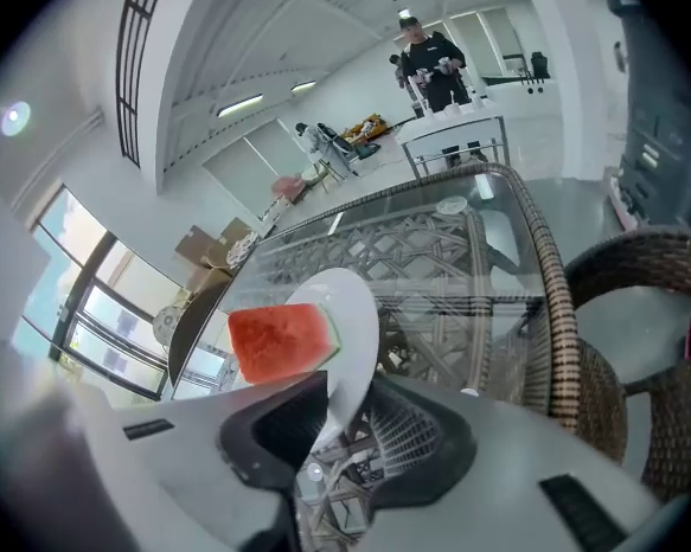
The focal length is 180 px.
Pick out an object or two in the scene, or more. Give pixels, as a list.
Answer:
- white round plate (356, 313)

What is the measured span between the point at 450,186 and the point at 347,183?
3579 millimetres

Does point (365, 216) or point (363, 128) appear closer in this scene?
point (365, 216)

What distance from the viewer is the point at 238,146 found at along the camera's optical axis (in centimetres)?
355.6

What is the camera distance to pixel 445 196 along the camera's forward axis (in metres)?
0.18

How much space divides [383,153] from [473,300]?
13.959 ft

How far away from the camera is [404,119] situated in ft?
13.69

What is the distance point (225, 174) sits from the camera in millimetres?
3362

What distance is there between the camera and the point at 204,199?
9.887 feet

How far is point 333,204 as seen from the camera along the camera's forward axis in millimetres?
2975

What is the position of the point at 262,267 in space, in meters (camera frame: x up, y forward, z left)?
(0.020, 0.376, 0.183)

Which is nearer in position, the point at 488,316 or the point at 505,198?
the point at 488,316

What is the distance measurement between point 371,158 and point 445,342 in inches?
173.58

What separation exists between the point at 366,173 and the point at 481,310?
11.710 feet

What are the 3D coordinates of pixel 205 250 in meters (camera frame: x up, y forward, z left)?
(0.490, 2.834, 2.594)

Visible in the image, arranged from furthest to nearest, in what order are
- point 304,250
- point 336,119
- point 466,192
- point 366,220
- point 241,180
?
point 336,119 → point 241,180 → point 304,250 → point 366,220 → point 466,192

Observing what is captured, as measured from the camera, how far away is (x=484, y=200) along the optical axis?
147 mm

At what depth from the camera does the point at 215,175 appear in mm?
3180
